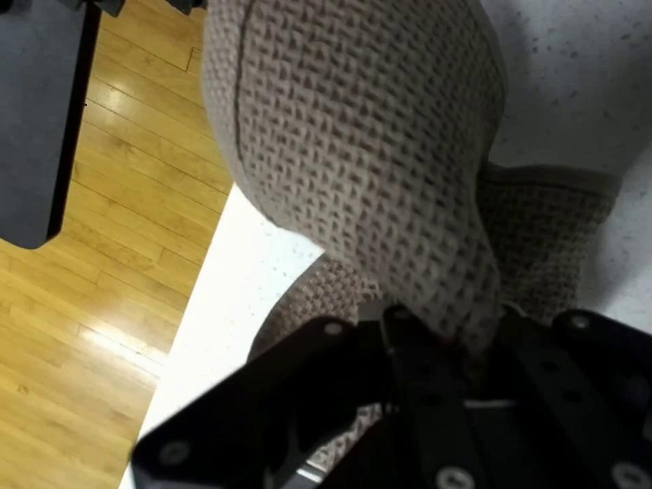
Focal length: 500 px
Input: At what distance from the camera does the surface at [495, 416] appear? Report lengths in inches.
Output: Around 3.7 in
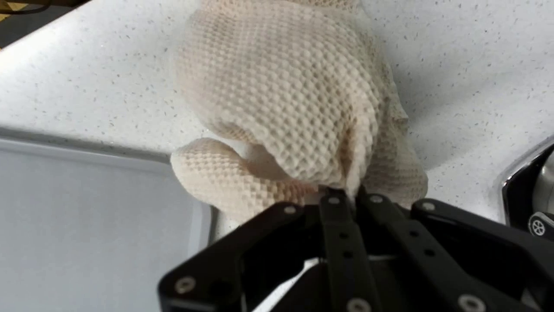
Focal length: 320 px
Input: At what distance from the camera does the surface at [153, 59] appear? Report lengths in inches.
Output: Around 10.5 in
